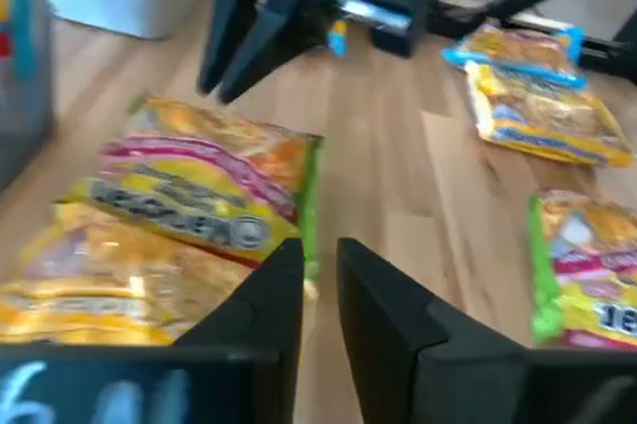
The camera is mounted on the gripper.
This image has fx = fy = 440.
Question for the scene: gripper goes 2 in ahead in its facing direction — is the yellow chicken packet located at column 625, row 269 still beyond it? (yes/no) Yes
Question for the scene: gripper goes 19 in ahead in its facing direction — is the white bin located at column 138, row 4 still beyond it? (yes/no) No
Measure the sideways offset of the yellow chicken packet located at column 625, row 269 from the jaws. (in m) Right by 0.189 m
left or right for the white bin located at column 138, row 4 Left
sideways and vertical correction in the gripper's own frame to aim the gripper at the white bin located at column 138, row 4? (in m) Left by 0.144 m and up by 0.072 m
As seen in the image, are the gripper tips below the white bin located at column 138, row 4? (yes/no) Yes
